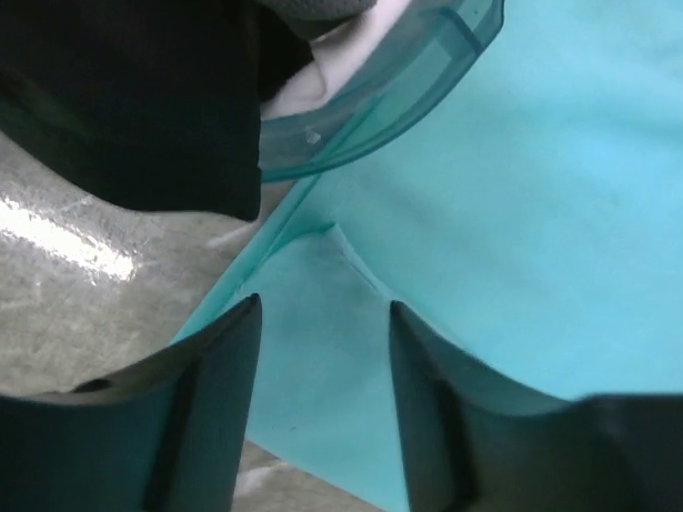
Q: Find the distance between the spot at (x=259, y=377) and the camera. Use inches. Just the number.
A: 8.5
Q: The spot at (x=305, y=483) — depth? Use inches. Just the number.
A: 9.5
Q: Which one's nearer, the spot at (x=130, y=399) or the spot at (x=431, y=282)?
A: spot at (x=130, y=399)
